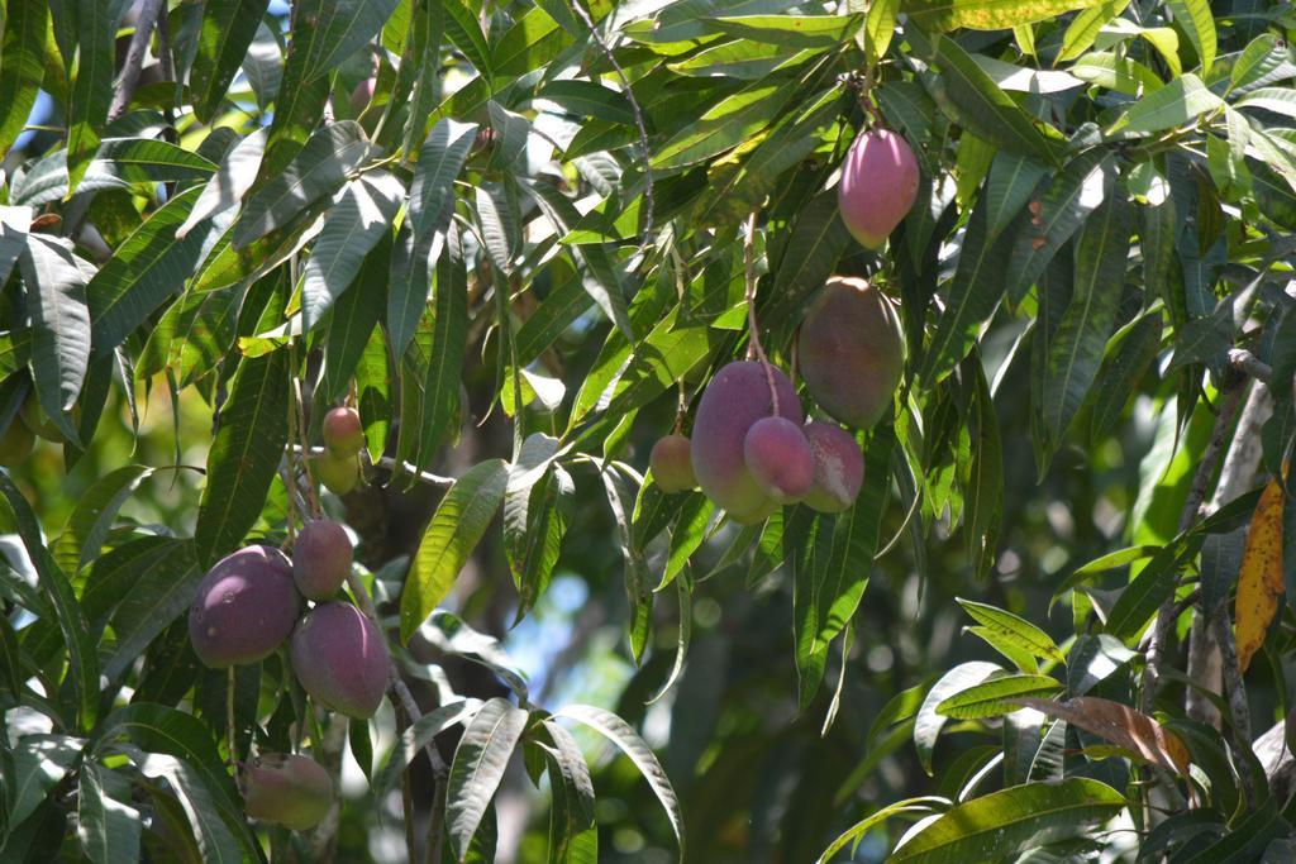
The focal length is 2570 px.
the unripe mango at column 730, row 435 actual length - 0.09 m
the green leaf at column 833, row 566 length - 0.20 m
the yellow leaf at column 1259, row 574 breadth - 0.03 m
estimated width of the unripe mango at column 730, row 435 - 0.06 m
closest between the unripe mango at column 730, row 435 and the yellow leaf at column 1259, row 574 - the unripe mango
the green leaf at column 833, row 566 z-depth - 1.79 m
